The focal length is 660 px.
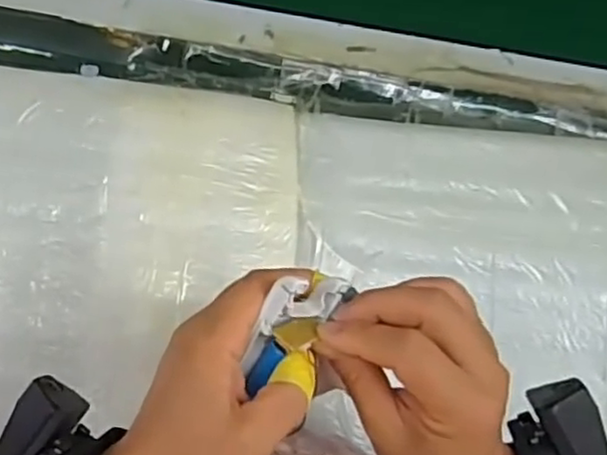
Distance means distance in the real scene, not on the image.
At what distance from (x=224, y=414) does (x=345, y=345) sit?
6.4 cm

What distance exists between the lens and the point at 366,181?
2.015 feet

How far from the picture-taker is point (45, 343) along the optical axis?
510 mm

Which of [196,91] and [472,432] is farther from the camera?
[196,91]

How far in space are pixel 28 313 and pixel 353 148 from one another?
31.8 centimetres

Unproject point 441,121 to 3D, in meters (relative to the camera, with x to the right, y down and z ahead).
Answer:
(0.120, -0.095, 0.644)

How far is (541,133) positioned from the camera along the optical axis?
0.667 m

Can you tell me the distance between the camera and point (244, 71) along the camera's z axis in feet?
1.988

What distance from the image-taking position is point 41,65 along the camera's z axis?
0.556m

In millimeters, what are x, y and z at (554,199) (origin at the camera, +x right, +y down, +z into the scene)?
(219, -24, 654)

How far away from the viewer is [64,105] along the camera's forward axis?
0.553m

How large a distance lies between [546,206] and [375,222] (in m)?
0.160

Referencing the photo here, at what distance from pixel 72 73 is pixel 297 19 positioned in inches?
8.26

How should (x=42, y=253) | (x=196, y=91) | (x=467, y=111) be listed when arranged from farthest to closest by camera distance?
(x=467, y=111) > (x=196, y=91) > (x=42, y=253)

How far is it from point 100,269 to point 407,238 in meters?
0.273

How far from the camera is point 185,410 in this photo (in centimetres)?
29.5

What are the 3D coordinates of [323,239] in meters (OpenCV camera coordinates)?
(0.014, 0.011, 0.596)

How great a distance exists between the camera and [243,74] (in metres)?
0.604

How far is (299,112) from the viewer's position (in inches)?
23.66

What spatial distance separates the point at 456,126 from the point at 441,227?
0.316 ft

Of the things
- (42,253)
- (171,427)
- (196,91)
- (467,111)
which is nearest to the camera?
(171,427)

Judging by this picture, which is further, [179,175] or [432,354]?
[179,175]

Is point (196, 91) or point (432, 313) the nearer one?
point (432, 313)
